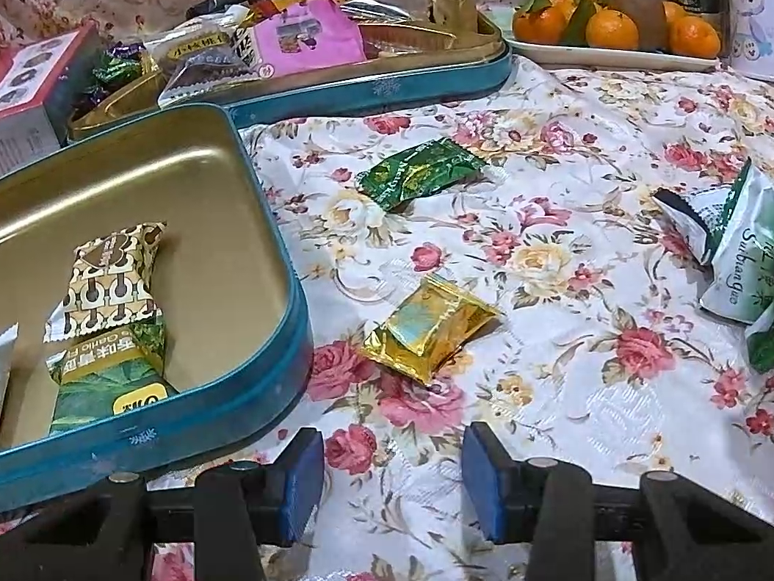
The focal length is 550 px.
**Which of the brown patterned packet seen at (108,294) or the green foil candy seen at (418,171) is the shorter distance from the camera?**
the brown patterned packet

